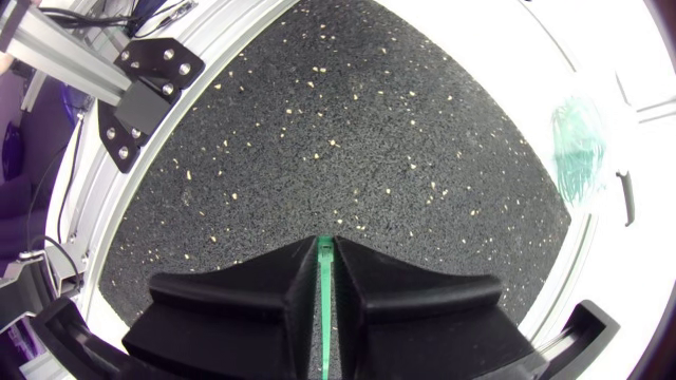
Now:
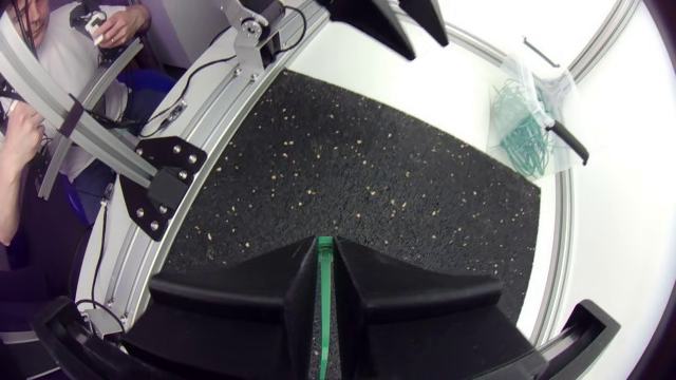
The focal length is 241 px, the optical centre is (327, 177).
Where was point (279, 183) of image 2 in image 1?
[294, 120]
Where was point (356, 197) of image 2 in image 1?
[391, 166]
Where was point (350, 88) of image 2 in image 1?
[412, 24]
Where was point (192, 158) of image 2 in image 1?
[184, 68]
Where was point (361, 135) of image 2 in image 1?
[416, 86]
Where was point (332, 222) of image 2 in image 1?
[352, 191]
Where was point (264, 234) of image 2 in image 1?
[259, 187]
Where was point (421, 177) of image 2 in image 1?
[472, 164]
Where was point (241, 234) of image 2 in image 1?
[229, 181]
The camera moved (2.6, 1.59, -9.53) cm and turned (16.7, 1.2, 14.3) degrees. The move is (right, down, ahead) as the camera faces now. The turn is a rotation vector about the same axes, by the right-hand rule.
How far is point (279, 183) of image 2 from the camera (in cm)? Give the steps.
In image 1: (294, 120)
Lens distortion: small
With the camera's turn undone = (294, 120) rotated by (-16.7, -1.2, -14.3) degrees = (285, 201)
Shift in y = 201 - 183 = 18 px
Pixels from centre = 201 - 177 = 24 px
Depth = (focal length * move down - pixels from centre * move ahead) / shift = (241 * 1.59 - 24 * (-9.53)) / 18 = (383.19 - (-228.72)) / 18 = 611.91 / 18 = 34.0 cm
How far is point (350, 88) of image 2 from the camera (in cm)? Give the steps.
In image 1: (412, 24)
Lens distortion: too large to triangulate
Depth: about 42.6 cm
